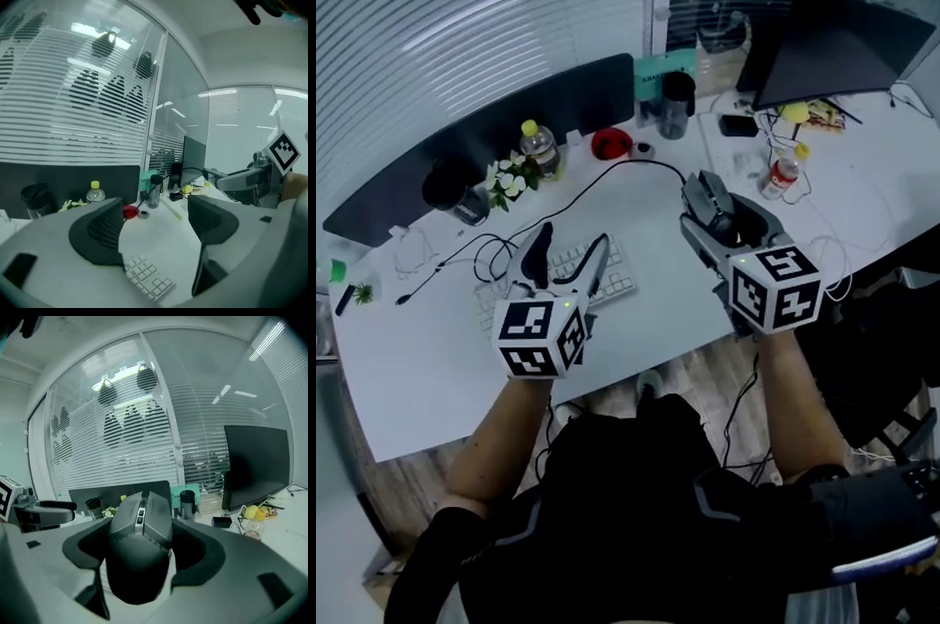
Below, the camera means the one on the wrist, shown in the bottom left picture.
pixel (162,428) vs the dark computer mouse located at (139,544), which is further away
pixel (162,428)
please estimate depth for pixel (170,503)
47.1 cm
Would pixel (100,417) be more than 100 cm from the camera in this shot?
no
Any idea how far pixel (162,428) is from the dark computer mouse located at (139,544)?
52.6 cm
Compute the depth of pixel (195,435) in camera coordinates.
46.8 cm
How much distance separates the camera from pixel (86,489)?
52.0 cm
